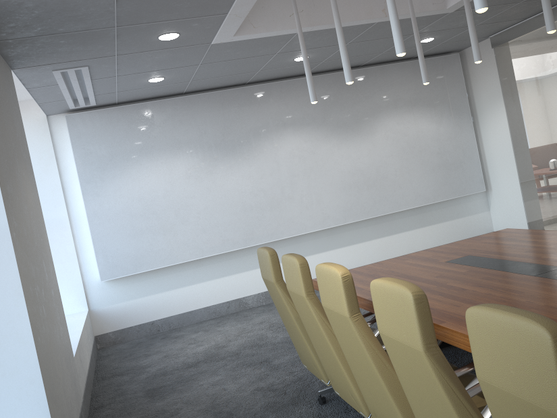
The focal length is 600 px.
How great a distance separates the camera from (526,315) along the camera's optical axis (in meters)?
1.74

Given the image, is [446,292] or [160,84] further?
[160,84]

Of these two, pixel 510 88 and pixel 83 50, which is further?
pixel 510 88

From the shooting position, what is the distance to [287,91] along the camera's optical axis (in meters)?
9.53

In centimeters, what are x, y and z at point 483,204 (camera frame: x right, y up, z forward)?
(369, 7, 1068)

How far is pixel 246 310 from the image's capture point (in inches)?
374

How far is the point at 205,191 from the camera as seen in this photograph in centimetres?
920

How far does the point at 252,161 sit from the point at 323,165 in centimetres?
117

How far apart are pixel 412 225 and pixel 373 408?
22.9 ft

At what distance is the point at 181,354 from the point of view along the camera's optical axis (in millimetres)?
7697

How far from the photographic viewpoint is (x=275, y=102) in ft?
31.1

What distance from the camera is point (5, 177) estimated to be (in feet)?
14.2

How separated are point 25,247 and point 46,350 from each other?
0.77m

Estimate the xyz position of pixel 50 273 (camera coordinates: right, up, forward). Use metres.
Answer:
(-2.11, -0.59, 5.67)

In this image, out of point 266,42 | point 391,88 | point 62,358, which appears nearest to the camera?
point 62,358

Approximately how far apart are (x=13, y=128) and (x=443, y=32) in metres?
5.94

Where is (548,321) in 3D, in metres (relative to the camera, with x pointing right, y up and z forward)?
(0.76, -0.32, 1.67)

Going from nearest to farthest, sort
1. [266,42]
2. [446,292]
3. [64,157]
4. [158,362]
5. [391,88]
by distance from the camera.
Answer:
[446,292] < [266,42] < [158,362] < [64,157] < [391,88]

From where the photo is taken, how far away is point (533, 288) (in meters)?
3.90

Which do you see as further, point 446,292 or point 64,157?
point 64,157

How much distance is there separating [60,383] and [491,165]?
8063 mm

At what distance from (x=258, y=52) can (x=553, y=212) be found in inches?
205

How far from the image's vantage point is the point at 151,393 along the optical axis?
6.38m
